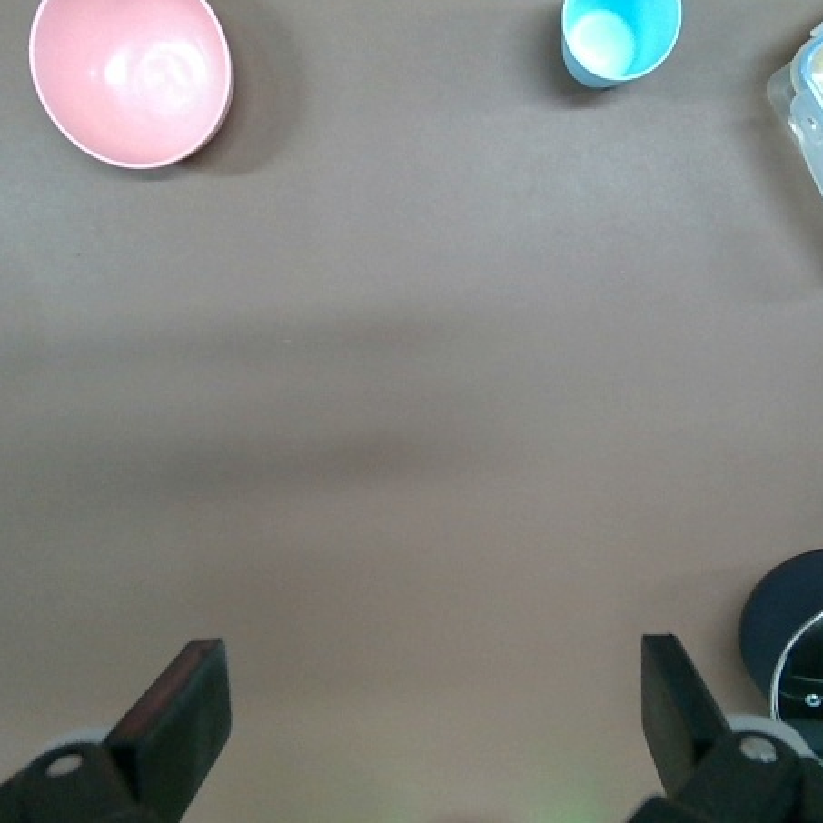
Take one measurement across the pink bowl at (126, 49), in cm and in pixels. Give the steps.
True size ≈ 13.8 cm
Edges: (43, 105), (217, 18)
Apparent size = √((217 − 43)² + (105 − 18)²) = 195 px
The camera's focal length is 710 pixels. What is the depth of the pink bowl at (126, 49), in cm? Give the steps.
Depth = focal length × true size / apparent size = 710 × 13.8 / 195 = 50.2 cm
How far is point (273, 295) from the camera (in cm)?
56.9
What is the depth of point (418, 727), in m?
0.646
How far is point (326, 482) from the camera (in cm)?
60.0
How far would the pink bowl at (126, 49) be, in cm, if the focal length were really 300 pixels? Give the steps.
Depth = focal length × true size / apparent size = 300 × 13.8 / 195 = 21.2 cm
